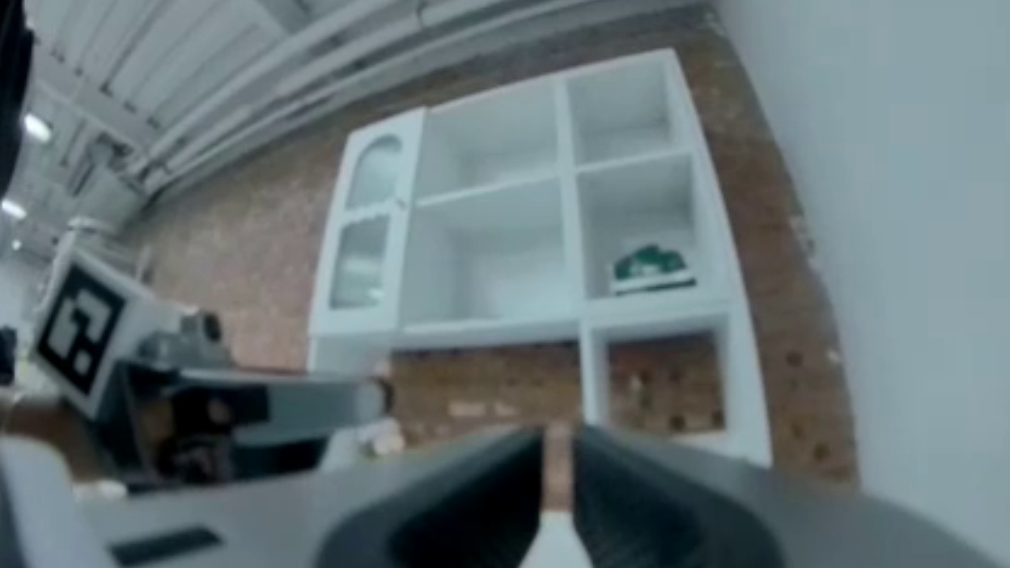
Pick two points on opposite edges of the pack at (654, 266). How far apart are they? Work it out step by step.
Physical size ≈ 14.4 cm
Edge pixels: (613, 270), (688, 263)
Size in the image = sqrt((688 - 613)^2 + (270 - 263)^2) = 75 px
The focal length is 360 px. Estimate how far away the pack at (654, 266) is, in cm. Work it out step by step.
Distance = focal length * physical size / size in the image = 360 * 14.4 / 75 = 69.1 cm
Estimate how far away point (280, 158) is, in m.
1.797
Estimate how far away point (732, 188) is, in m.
0.994
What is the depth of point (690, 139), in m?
0.748
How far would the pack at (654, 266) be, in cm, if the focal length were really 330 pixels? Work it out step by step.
Distance = focal length * physical size / size in the image = 330 * 14.4 / 75 = 63.4 cm
